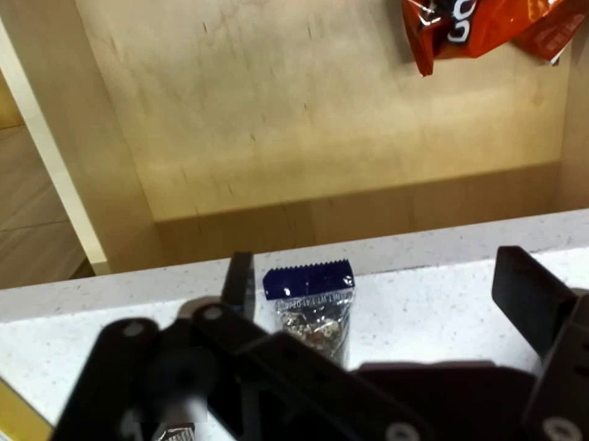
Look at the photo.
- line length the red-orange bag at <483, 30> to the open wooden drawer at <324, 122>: 125 millimeters
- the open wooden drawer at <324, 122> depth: 348 millimeters
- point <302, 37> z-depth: 319 millimeters
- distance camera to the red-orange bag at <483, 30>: 273 millimeters
